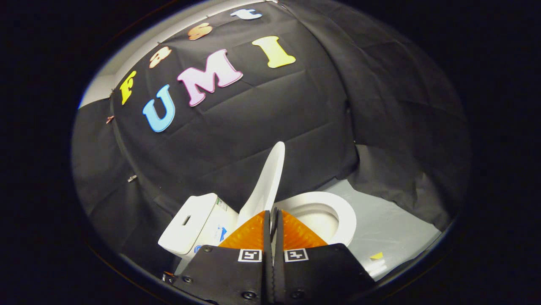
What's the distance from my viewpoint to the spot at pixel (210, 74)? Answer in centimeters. approx. 60.4cm
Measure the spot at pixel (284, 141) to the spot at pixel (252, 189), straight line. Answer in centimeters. approx. 43.3cm
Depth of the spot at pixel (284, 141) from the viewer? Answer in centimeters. approx. 78.2cm
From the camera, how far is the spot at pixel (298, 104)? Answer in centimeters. approx. 71.0cm
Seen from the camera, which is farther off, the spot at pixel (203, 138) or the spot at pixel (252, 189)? the spot at pixel (252, 189)
